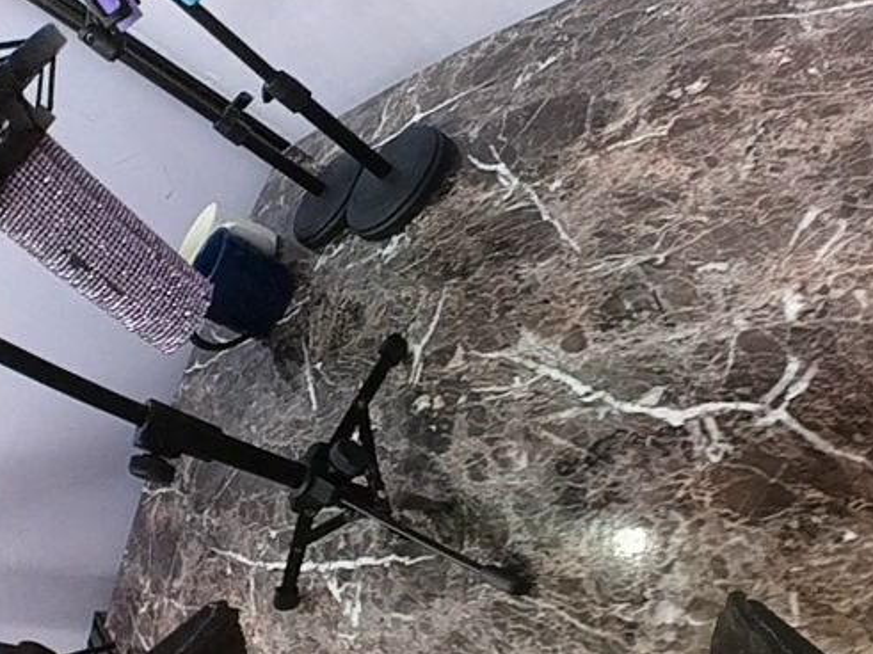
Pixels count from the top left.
If the robot picked up the glittery microphone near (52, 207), it would carry it to the tripod stand near (320, 482) by moving it to the right in the frame.
Camera depth of the glittery microphone relative to the tripod stand near (320, 482): closer.
The glittery microphone is the target; the vertical direction the tripod stand near (320, 482) needs to travel in the image is up.
